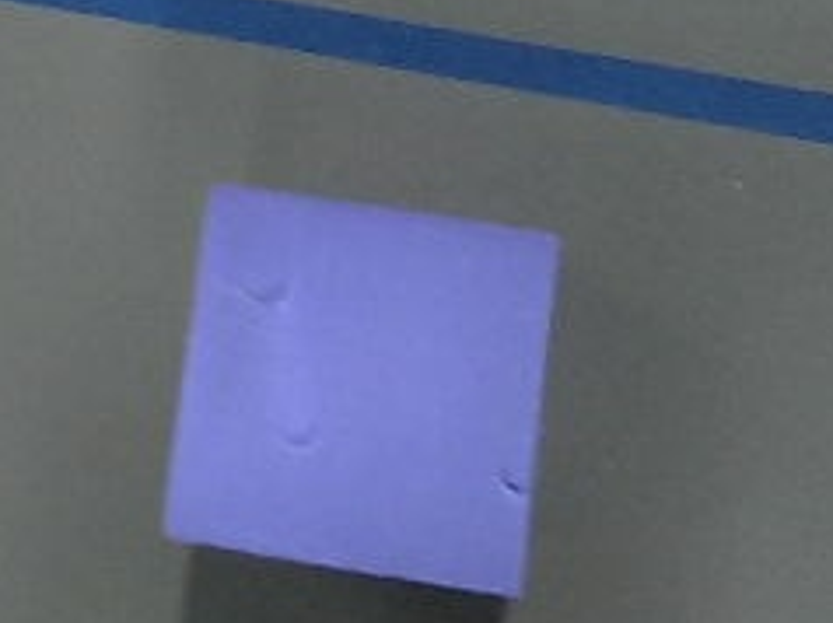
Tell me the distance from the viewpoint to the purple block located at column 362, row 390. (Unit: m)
about 0.279 metres
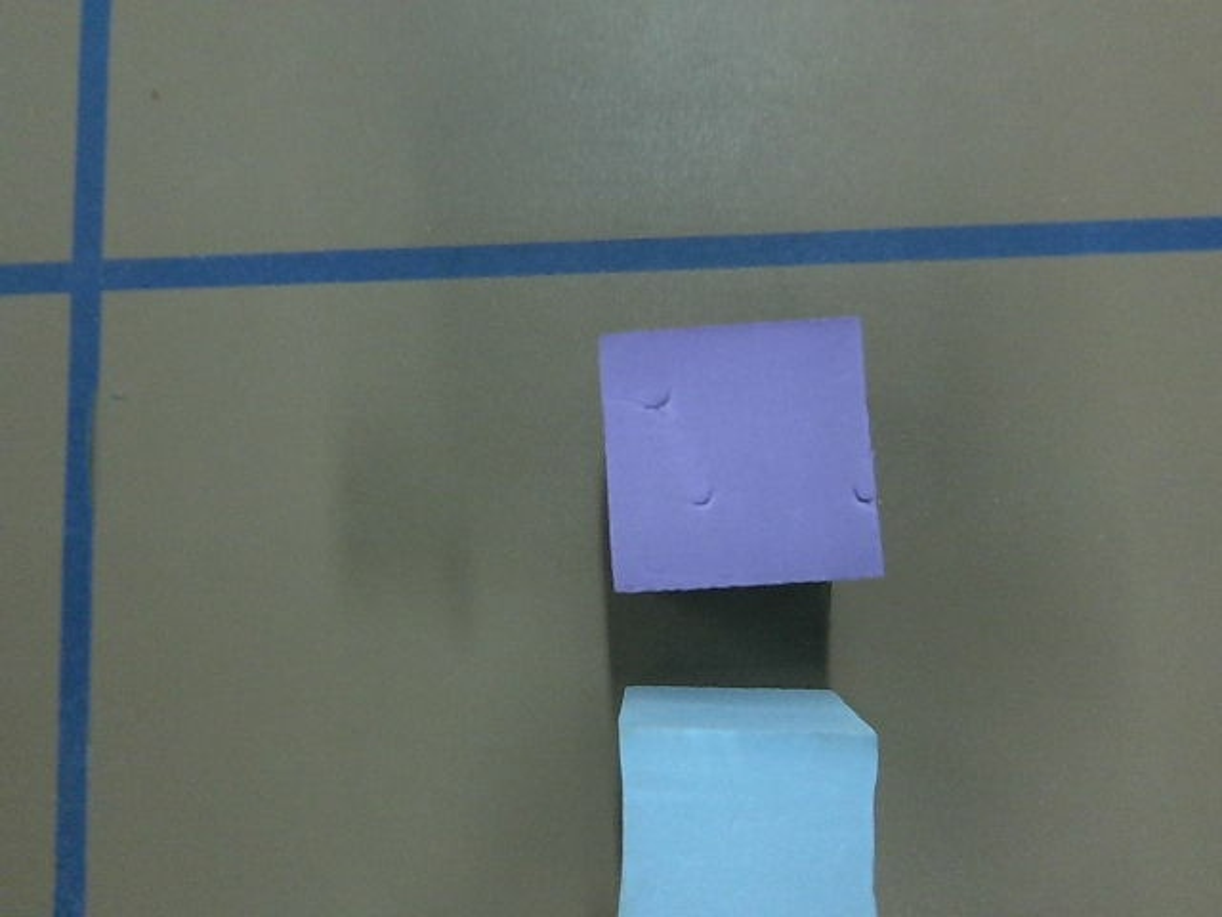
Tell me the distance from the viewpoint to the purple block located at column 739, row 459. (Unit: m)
about 0.203 metres
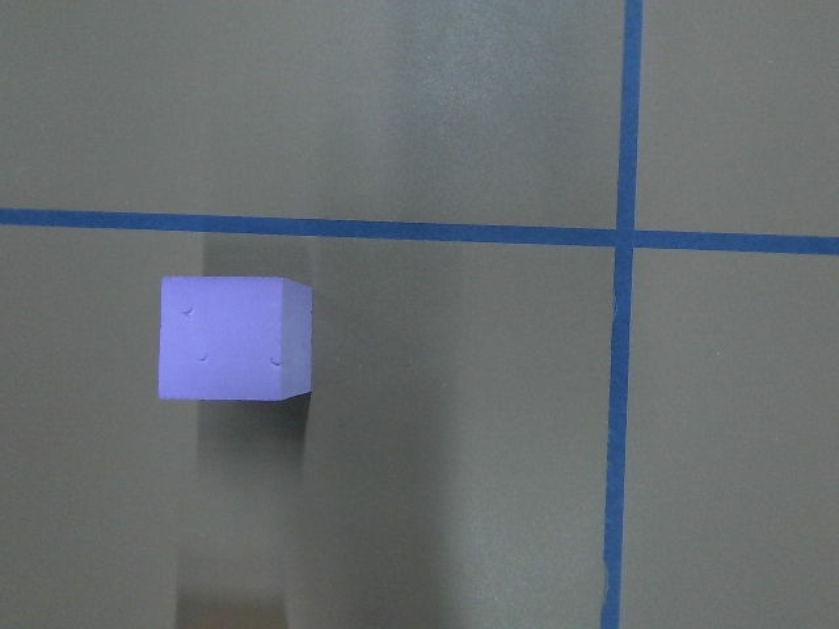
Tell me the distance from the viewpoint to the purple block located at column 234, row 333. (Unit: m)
about 0.296 metres
